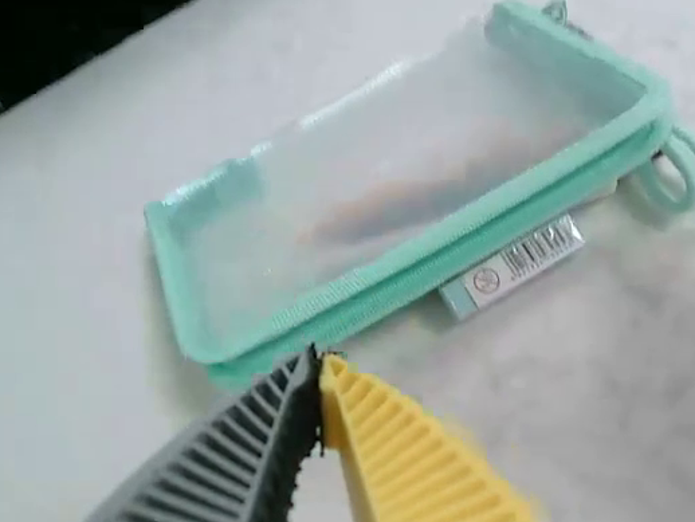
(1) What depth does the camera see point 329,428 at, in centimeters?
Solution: Point 329,428 lies at roughly 12.1 centimeters from the camera.
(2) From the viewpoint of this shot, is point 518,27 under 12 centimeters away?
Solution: No.
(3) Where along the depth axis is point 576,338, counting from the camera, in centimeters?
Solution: Seen from the camera, point 576,338 lies at a depth of 22.8 centimeters.
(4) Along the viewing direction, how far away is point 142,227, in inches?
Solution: The camera is separated from point 142,227 by 12.5 inches.
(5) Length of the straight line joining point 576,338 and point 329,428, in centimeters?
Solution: The distance from point 576,338 to point 329,428 is 14.0 centimeters.
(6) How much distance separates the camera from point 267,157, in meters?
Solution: The distance from the camera to point 267,157 is 0.319 meters.
